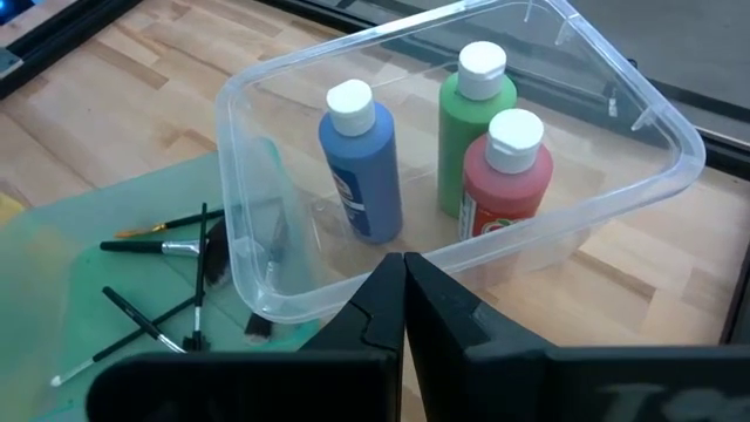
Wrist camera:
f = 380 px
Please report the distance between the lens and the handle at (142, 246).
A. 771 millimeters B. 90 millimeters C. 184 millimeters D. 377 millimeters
D
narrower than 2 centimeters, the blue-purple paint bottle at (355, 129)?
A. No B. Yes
A
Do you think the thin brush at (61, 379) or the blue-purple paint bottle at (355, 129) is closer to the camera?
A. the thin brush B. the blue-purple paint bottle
B
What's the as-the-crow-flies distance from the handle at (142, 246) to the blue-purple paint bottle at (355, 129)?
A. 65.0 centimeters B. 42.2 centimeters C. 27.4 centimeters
C
